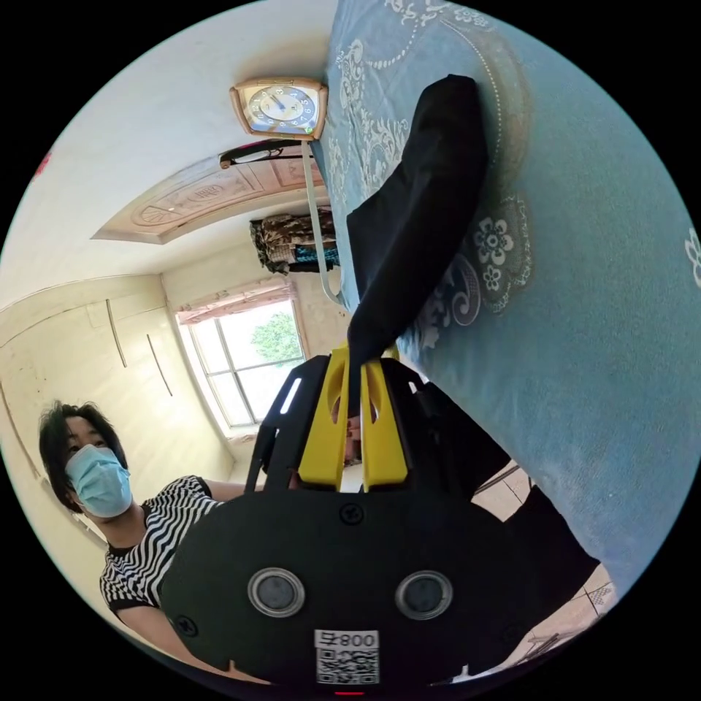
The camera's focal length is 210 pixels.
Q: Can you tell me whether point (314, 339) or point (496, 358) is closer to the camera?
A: Point (496, 358).
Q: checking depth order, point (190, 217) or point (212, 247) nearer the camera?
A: Point (190, 217).
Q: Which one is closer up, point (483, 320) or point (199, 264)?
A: Point (483, 320).
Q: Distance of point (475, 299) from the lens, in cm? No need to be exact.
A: 12 centimetres.
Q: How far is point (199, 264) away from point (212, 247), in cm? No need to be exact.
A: 41 centimetres.
